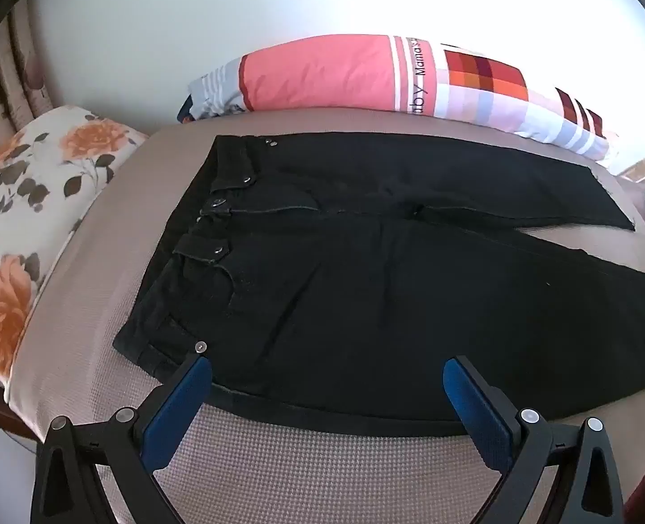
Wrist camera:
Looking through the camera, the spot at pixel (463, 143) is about 38.9 cm away.
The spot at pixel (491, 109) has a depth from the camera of 39.2 cm.
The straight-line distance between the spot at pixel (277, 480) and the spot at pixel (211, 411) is 7.3 cm.
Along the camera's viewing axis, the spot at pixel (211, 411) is 17.6 cm out.
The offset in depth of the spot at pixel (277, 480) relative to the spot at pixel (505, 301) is -7.1 cm.
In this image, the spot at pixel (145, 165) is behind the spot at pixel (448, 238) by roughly 16.1 cm.
